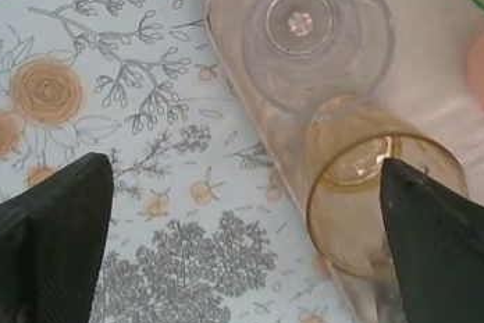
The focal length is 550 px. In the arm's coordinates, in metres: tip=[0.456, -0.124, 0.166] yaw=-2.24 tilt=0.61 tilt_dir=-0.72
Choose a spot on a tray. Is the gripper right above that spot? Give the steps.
Tray: at (426, 42)
Going straight down, the gripper lands at: (238, 60)
Error right in the image ≈ 0.104 m
Error up in the image ≈ 0.008 m
Image right, in the arm's axes = (cos(yaw), sin(yaw)) = (cos(-2.24), sin(-2.24)) = (-0.620, -0.784)
Image up, in the arm's axes = (-sin(yaw), cos(yaw)) = (0.784, -0.620)
Move = error right * image right + error up * image up = 0.104 * (-0.620, -0.784) + 0.008 * (0.784, -0.620) = (-0.058, -0.086) m
New position = tip + move = (0.456, -0.124) + (-0.058, -0.086) = (0.398, -0.210) m
Length of the move = sqrt((-0.058)^2 + (-0.086)^2) = 0.104 m
Lined up (within 0.02 m)? 0.104 >= 0.02, so no
